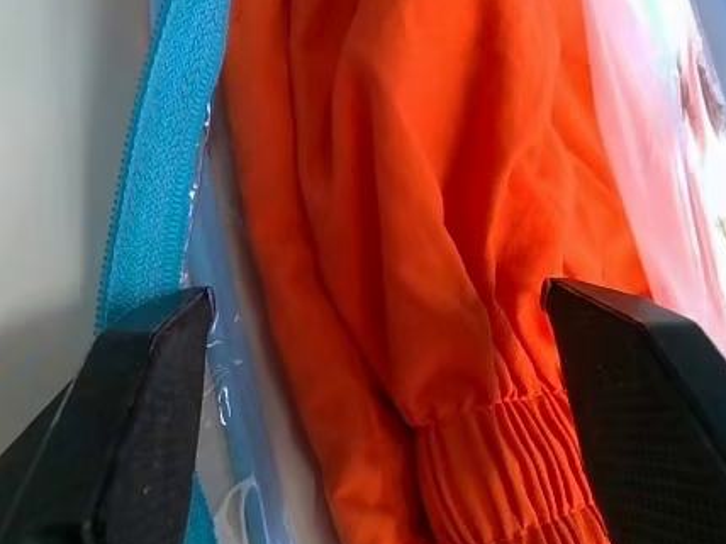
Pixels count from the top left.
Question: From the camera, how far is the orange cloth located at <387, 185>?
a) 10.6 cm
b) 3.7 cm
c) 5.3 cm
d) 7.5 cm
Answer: a)

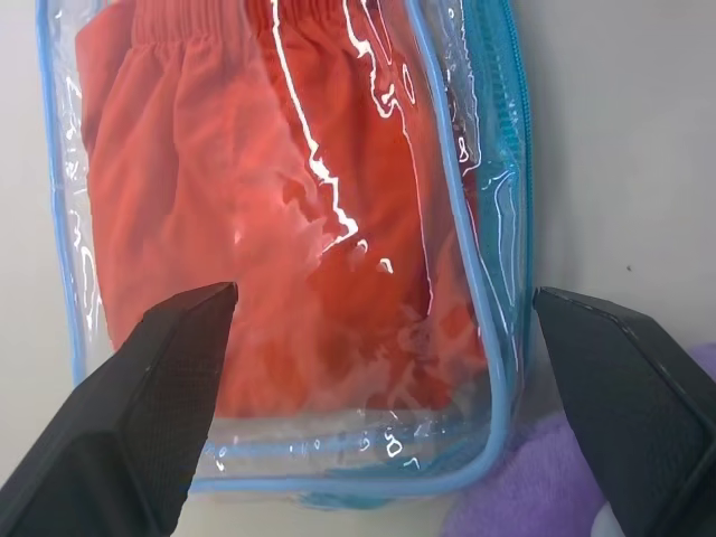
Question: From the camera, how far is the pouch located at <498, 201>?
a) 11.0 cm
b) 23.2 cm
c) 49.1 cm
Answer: a)

